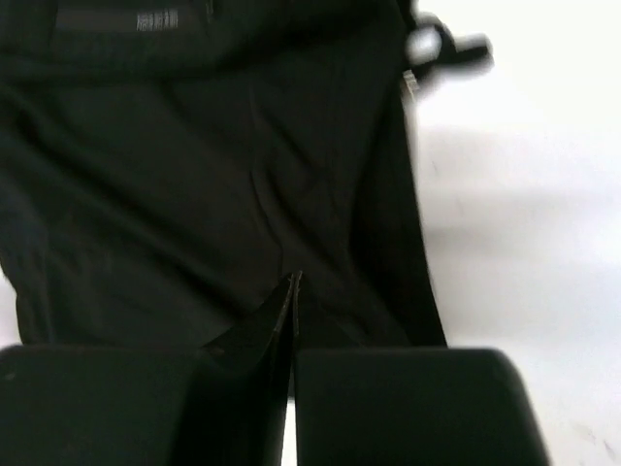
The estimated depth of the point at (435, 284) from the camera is 25.6 cm.
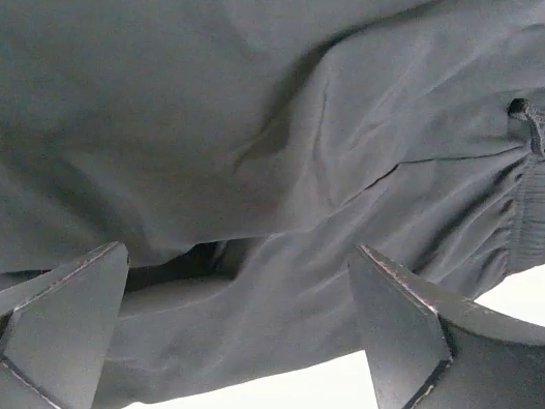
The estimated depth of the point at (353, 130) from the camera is 25.0 cm.
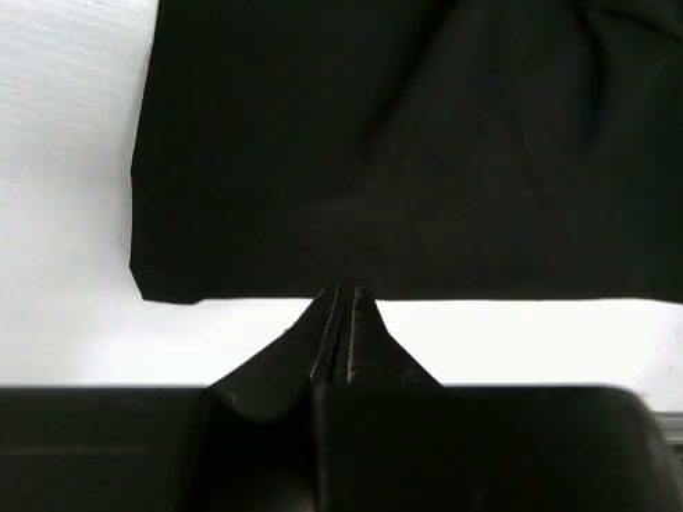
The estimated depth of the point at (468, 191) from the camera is 29.3 cm.
